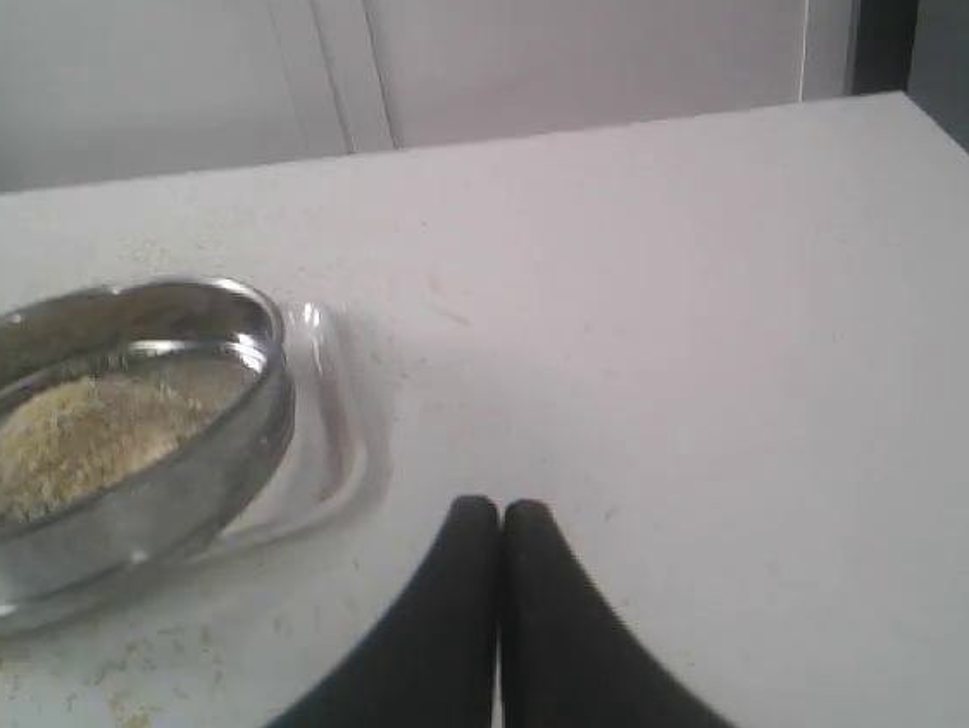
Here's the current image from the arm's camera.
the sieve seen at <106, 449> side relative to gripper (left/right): Left.
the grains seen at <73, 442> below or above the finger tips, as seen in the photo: Above.
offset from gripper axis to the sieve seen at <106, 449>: Left by 181mm, then down by 118mm.
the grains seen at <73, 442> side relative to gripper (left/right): Left.
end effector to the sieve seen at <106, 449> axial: 260mm.
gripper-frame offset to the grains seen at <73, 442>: Left by 197mm, then down by 115mm, then forward by 262mm.
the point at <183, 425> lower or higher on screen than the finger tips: Higher.
